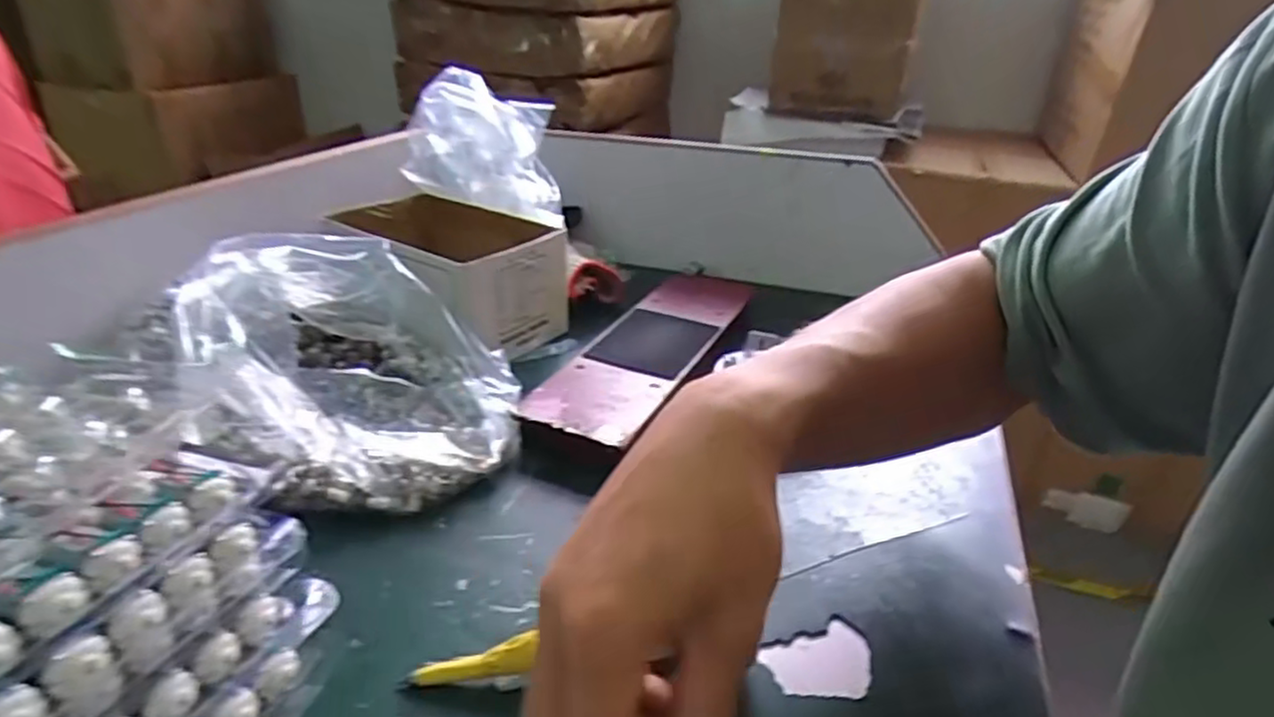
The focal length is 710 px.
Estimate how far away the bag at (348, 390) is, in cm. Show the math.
Edge pixels: (181, 359), (507, 359)
Actual size ≈ 20.6 cm
Apparent size = 507 - 181 = 326 px
Depth = focal length * actual size / apparent size = 710 * 20.6 / 326 = 44.9 cm
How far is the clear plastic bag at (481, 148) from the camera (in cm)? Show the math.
Edge pixels: (400, 168), (561, 210)
Actual size ≈ 15.2 cm
Apparent size = sqrt((561 - 400)^2 + (210 - 168)^2) = 166 px
Depth = focal length * actual size / apparent size = 710 * 15.2 / 166 = 65.0 cm
